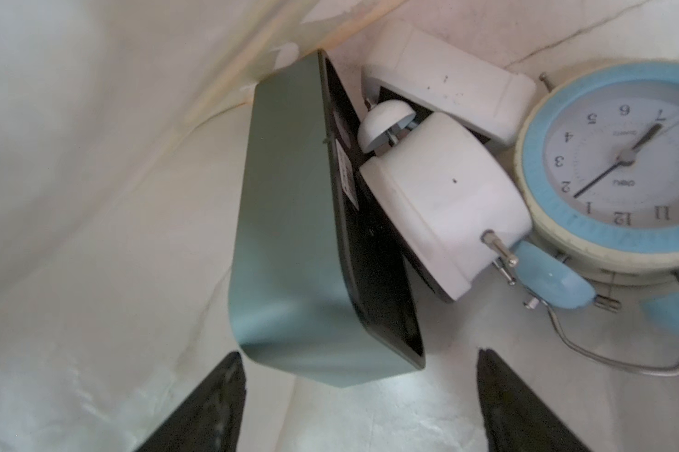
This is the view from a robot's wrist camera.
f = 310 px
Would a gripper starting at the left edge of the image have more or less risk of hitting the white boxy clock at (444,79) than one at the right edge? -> less
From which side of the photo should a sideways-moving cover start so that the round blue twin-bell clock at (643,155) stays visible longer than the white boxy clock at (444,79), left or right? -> left
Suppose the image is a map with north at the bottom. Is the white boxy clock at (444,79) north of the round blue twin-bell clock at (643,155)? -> no
